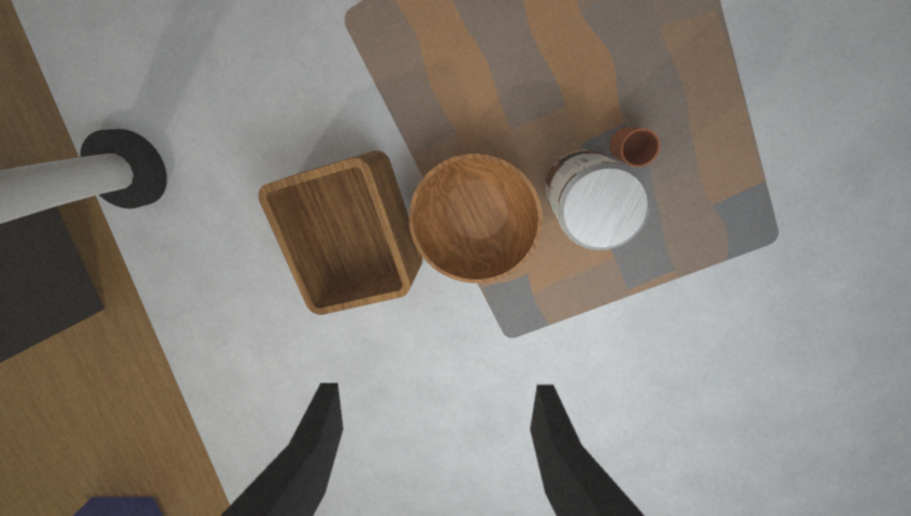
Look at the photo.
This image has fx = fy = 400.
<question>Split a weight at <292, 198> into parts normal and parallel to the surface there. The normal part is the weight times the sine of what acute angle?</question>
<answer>~0 degrees.</answer>
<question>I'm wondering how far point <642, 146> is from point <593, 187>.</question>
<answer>~0.126 meters.</answer>
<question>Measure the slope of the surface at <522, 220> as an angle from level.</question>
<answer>~49 degrees.</answer>
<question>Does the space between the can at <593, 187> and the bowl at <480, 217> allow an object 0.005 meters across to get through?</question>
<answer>Yes.</answer>
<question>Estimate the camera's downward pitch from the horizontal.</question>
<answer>~69 degrees.</answer>
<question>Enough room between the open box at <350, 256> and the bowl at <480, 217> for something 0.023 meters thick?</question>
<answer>No.</answer>
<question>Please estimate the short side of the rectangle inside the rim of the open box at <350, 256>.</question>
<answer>~0.104 meters.</answer>
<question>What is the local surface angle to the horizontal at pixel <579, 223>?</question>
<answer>~0 degrees.</answer>
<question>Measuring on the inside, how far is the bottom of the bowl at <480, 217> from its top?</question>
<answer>~0.050 meters.</answer>
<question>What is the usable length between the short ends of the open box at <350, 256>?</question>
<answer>~0.131 meters.</answer>
